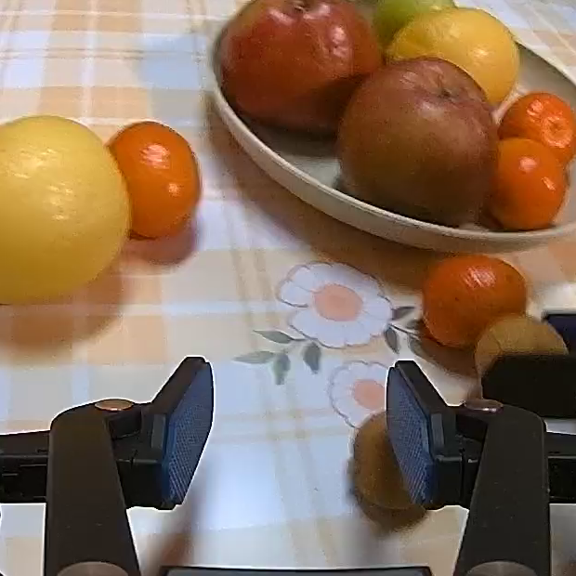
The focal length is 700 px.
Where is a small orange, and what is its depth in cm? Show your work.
Pixel: (158, 163)
Endpoints: (144, 121), (173, 231)
Apparent span = sqrt((173 - 144)^2 + (231 - 121)^2) = 114 px
True span ≈ 4.0 cm
Depth = focal length * true span / apparent span = 700 * 4.0 / 114 = 24.6 cm
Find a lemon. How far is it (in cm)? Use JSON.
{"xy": [33, 204], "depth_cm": 18.4}
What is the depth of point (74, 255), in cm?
19.3
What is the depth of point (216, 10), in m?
0.386
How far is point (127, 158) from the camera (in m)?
0.228
